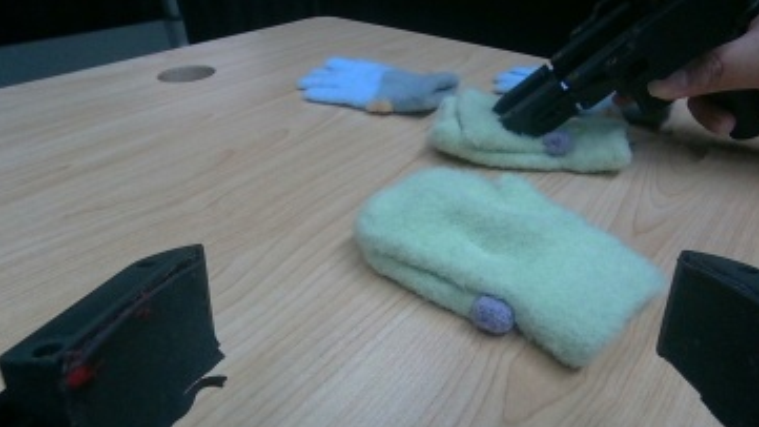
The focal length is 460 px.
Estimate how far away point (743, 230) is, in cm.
22.0
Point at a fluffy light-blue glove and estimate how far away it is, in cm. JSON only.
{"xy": [368, 85], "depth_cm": 35.4}
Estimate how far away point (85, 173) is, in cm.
26.4
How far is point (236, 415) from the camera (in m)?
0.142
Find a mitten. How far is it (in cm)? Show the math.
Position in the image: (465, 236)
Edges: (386, 190), (626, 322)
Size in pixels = √((626 − 386)² + (322 − 190)²) = 274 px
Physical size ≈ 10.5 cm
Depth = focal length × physical size ÷ size in pixels = 460 × 10.5 ÷ 274 = 17.6 cm
